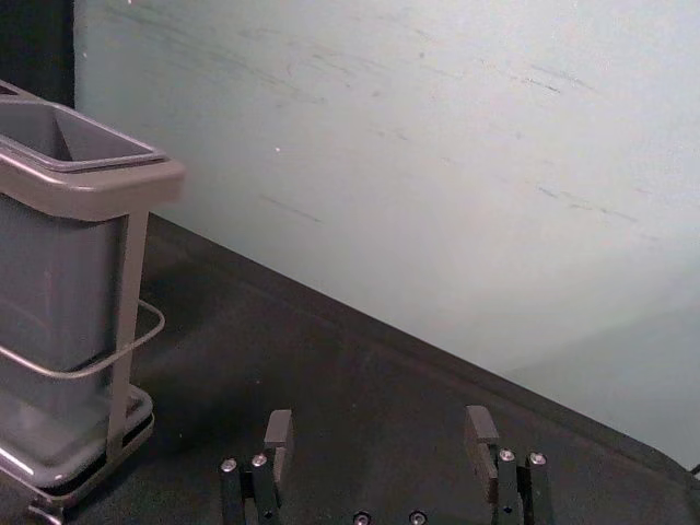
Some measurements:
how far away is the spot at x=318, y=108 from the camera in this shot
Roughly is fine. 679 mm
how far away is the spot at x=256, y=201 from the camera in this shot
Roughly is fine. 770 mm
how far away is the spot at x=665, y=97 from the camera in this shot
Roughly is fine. 540 mm
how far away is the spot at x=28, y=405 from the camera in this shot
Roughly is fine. 191 mm
